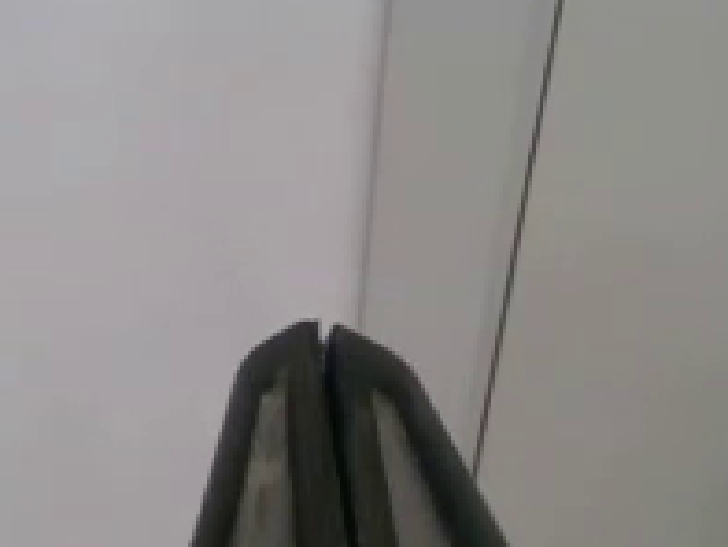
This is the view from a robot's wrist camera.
the spot at (116, 478) distance from lens: 88 centimeters
depth of the spot at (194, 57): 73 centimeters
distance between the spot at (116, 478) and the spot at (27, 72): 32 centimeters
depth reading for the spot at (27, 72): 72 centimeters
camera distance the spot at (219, 223) minus the spot at (722, 16): 31 centimeters
est. distance the spot at (264, 208) to the spot at (267, 256): 4 centimeters
distance from camera to the spot at (267, 256): 80 centimeters
